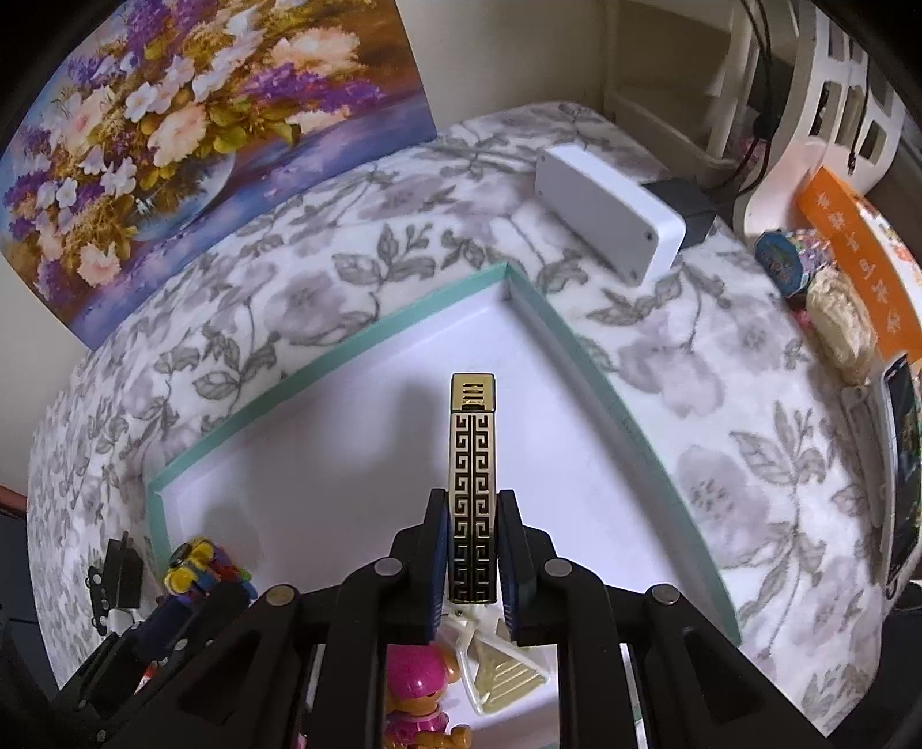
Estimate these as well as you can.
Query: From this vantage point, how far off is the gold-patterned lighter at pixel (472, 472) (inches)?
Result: 4.4 inches
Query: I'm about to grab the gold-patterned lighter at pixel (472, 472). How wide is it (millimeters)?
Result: 15 millimeters
